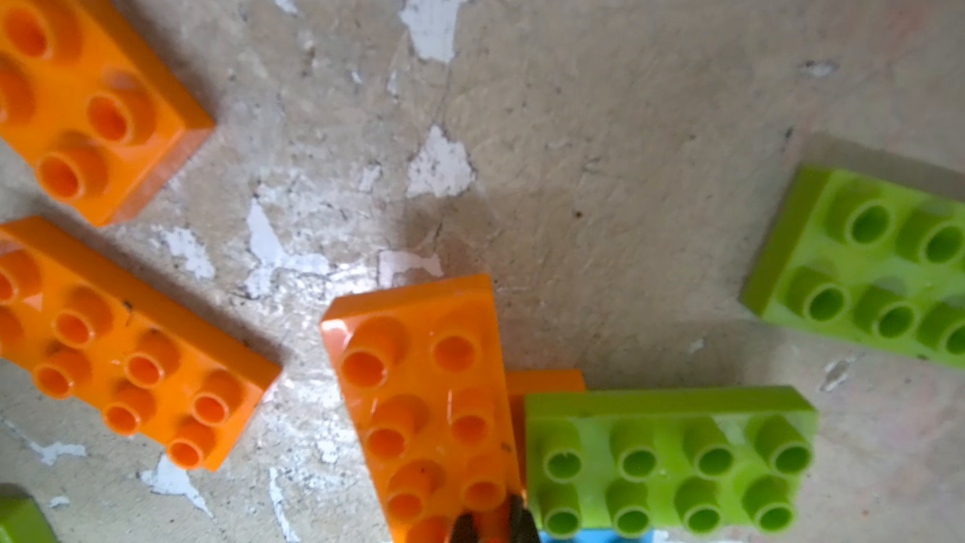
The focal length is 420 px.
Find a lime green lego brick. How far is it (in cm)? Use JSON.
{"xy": [694, 459], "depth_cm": 8.9}
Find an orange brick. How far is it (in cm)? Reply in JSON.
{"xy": [105, 343], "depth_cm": 9.8}
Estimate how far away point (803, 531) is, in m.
0.129
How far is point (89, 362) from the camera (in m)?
0.100
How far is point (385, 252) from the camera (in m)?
0.098
